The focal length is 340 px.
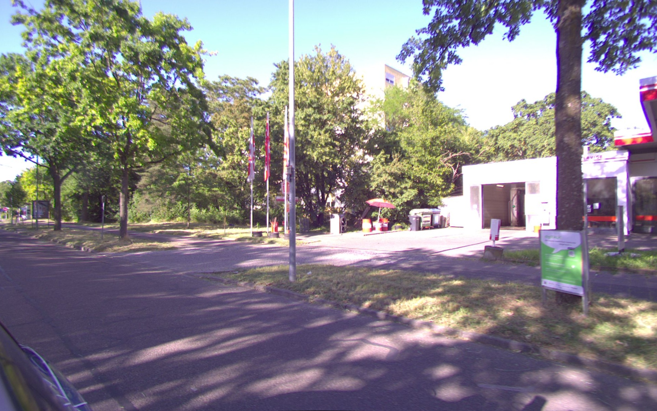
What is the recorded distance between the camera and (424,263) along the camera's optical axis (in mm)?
10410

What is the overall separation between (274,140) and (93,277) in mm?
14746

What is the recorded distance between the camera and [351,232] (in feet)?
74.5

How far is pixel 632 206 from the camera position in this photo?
18.7m

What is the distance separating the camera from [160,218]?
140ft

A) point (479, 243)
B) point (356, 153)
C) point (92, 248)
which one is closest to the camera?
point (479, 243)

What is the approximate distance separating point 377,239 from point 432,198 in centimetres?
1005

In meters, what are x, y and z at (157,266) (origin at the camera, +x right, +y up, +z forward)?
(-5.83, -2.12, 11.99)

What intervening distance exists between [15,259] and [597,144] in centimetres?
4847

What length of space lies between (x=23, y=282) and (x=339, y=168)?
62.6ft

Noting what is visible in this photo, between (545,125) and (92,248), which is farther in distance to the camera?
(545,125)

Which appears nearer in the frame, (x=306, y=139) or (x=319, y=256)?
(x=319, y=256)

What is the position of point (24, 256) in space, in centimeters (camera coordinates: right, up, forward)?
(-1330, -223, 1521)

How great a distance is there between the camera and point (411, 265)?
399 inches

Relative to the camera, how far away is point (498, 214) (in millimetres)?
27569

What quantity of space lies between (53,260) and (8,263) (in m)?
1.44

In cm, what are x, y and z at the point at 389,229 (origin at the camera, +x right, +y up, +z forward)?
(463, -174, 2376)

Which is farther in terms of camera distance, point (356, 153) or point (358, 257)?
point (356, 153)

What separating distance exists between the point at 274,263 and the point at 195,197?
21232mm

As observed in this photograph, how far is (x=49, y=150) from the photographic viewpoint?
869 inches

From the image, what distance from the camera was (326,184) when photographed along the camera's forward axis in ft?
85.2

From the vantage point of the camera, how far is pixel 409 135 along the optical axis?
27539 millimetres

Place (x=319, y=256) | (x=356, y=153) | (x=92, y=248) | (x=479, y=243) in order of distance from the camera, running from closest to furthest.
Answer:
(x=319, y=256) < (x=479, y=243) < (x=92, y=248) < (x=356, y=153)
